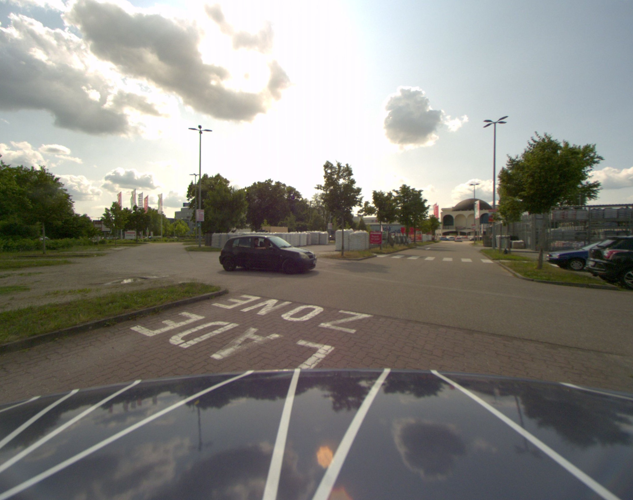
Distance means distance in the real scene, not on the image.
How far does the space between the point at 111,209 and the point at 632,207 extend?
59039 mm

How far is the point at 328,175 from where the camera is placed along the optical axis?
589 inches

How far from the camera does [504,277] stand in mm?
10981

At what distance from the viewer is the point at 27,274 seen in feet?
32.4

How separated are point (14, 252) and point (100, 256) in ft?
23.1

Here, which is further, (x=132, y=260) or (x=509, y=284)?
(x=132, y=260)

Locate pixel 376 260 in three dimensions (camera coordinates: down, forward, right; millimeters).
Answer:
(609, 16544, 3553)

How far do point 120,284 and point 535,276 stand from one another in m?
14.5

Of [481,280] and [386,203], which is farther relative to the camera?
[386,203]

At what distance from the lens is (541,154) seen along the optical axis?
11.3 meters

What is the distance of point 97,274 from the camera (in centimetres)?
969

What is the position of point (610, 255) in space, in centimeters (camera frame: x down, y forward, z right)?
(14, 856, 863)

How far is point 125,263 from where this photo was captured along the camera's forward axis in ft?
46.5

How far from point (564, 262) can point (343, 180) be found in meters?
10.7

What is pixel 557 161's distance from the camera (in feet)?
36.2

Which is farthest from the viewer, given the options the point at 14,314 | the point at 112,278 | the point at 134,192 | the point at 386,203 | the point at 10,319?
the point at 134,192

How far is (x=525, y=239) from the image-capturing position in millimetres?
35505

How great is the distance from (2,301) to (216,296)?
15.6 feet

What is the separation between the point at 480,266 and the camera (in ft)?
48.6

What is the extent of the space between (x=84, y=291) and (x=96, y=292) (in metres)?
0.38

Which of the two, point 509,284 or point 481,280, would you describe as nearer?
point 509,284

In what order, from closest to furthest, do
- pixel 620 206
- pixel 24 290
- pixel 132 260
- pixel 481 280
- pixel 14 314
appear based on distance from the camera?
1. pixel 14 314
2. pixel 24 290
3. pixel 481 280
4. pixel 132 260
5. pixel 620 206

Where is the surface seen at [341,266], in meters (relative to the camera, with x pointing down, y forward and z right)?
(0.78, 13.21, 1.14)
